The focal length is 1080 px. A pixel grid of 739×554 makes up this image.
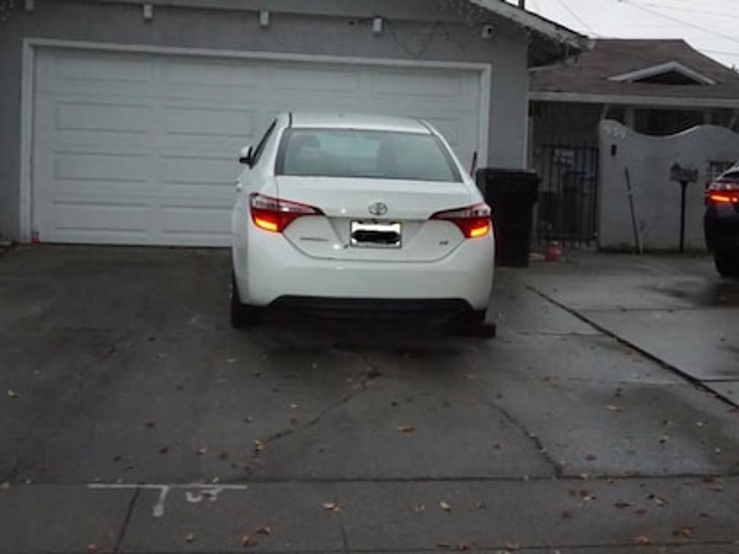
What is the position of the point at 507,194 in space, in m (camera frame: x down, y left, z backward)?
(-0.88, -1.47, -11.48)

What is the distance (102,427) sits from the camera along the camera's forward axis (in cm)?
576

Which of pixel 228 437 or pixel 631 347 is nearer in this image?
pixel 228 437

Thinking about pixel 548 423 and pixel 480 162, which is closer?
pixel 548 423

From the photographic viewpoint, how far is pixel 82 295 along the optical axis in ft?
30.4

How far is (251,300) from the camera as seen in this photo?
7104 millimetres

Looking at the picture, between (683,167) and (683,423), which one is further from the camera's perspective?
(683,167)

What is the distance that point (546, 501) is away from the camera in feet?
15.9

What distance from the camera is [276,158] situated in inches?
299

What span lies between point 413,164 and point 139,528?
158 inches

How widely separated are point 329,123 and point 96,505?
4.21 m

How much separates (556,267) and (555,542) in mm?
7956

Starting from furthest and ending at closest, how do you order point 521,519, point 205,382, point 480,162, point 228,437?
point 480,162 > point 205,382 > point 228,437 > point 521,519

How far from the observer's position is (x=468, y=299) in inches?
283

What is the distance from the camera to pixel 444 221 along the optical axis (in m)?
7.05

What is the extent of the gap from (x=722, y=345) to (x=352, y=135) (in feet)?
10.3

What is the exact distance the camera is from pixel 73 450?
17.7 feet

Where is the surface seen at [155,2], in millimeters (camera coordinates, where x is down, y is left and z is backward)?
(-3117, 2430, -12211)

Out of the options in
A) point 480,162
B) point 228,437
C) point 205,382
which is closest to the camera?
point 228,437

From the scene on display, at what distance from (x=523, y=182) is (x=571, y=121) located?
39.4 feet

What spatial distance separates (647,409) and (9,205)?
8319 mm

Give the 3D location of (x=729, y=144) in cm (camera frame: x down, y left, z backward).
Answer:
(-182, -496, -1469)

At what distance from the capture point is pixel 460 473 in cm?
518
